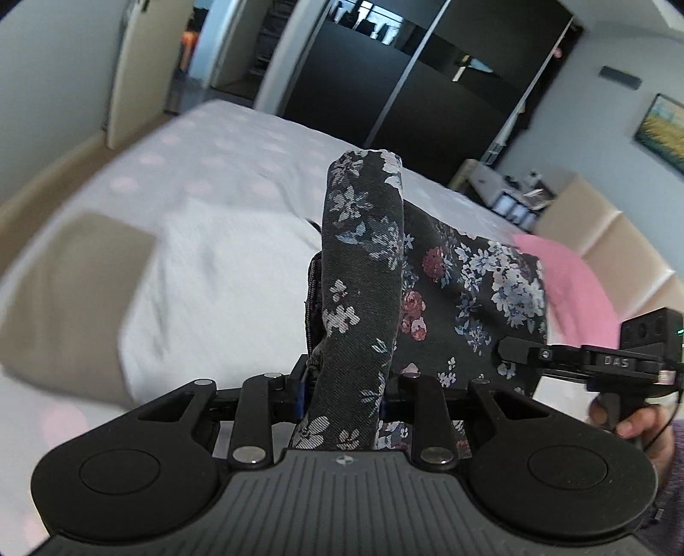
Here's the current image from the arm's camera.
### how far away is the dark floral garment at (362,273) from the camera in this shot
10.8 cm

### Checking: how far is the pink pillow at (573,291) from my camera right now?
98.5 cm

### Can you tell me which is farther away, the surface at (328,123) or the surface at (228,309)?
the surface at (328,123)

